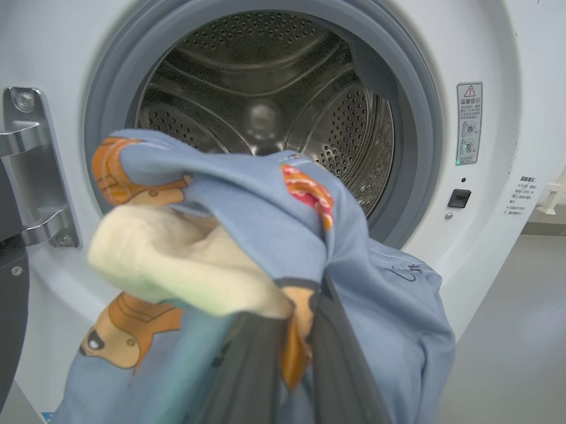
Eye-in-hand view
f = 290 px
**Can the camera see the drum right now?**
yes

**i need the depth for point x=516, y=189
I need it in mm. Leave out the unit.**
285

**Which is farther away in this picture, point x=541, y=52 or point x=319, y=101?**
point x=319, y=101

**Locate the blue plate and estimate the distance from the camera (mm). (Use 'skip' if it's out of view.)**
skip

